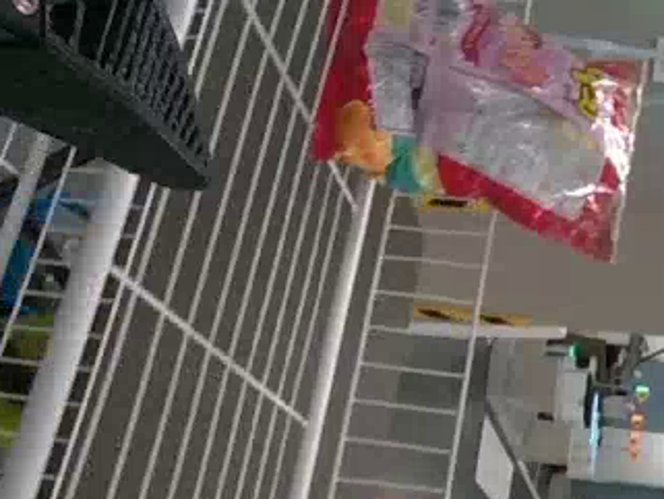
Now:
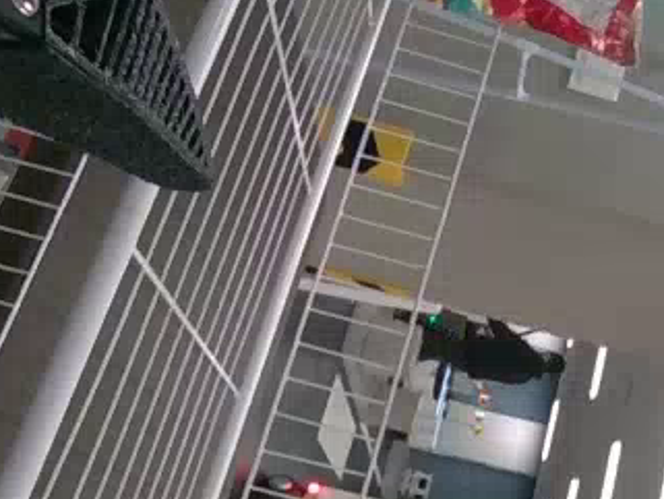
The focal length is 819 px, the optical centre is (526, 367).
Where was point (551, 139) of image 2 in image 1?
[643, 137]
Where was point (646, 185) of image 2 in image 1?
out of view
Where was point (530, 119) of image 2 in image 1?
hidden
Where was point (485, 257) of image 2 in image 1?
[598, 270]
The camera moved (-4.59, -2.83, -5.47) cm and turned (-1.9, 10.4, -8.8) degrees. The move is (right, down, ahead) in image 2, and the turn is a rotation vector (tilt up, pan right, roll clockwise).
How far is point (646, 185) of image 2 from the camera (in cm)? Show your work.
In image 1: out of view, so can't triangulate
Depth ~ 182.1 cm
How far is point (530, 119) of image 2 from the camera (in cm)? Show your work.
In image 1: hidden, so can't triangulate
Depth ~ 184.0 cm
